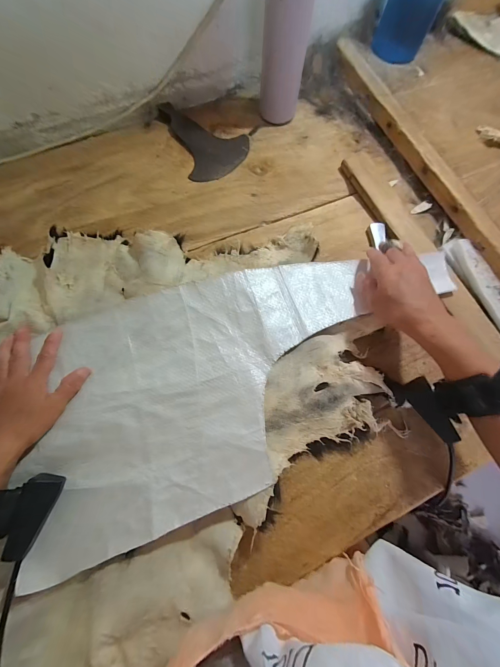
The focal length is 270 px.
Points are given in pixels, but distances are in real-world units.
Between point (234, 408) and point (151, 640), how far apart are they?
0.757 ft

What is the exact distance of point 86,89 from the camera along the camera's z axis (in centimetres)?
39.9

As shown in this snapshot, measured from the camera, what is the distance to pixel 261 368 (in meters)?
0.333

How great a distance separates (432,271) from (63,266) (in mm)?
515

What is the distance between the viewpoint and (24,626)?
26.1 cm

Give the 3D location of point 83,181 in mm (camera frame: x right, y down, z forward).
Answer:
(-269, -245, 431)

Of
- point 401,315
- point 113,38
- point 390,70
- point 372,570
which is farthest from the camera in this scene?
point 390,70

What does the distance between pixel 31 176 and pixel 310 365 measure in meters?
0.525

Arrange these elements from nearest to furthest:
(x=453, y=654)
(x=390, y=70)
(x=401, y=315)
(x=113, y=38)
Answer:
(x=453, y=654)
(x=401, y=315)
(x=113, y=38)
(x=390, y=70)

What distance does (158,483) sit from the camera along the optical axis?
0.961 feet

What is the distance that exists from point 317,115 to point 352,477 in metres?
0.585

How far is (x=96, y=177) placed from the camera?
0.434 metres

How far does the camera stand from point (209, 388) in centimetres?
32.7

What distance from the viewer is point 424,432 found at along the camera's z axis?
338 mm

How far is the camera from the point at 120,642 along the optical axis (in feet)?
0.835

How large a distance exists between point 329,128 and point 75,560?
698 millimetres

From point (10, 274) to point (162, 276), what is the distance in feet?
0.681

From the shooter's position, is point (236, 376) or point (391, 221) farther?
point (391, 221)

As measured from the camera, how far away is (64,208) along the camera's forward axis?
16.55 inches

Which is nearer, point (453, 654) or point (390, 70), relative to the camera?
point (453, 654)

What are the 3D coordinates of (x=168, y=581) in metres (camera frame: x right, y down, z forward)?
(-0.082, 0.252, 0.271)

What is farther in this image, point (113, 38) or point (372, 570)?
point (113, 38)

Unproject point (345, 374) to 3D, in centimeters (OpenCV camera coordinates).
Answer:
(12.1, 5.2, 33.7)
